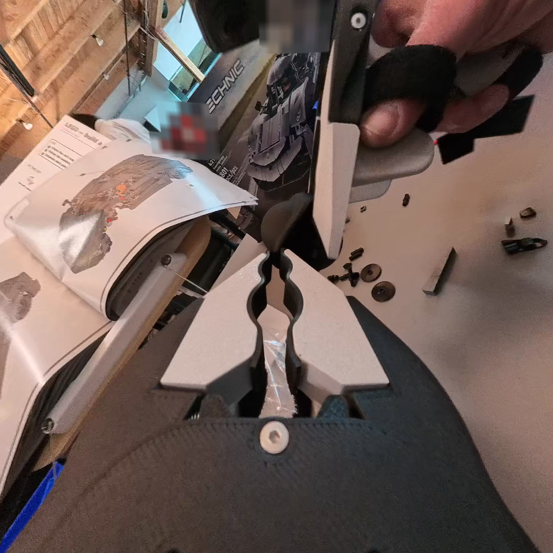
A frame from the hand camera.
Operator: Estimate depth: the instruction booklet located at (119, 206).
(A) 23.4 centimeters
(B) 5.4 centimeters
(C) 14.4 centimeters
(D) 8.8 centimeters
Robot: A
Operator: Need depth of pixel (106, 11) from the camera.
(A) 186.8 centimeters
(B) 85.7 centimeters
(C) 407.3 centimeters
Robot: C
Operator: How far is pixel (53, 113) from the instruction booklet located at (119, 206)?
(A) 694.7 centimeters
(B) 337.9 centimeters
(C) 1428.6 centimeters
Robot: A
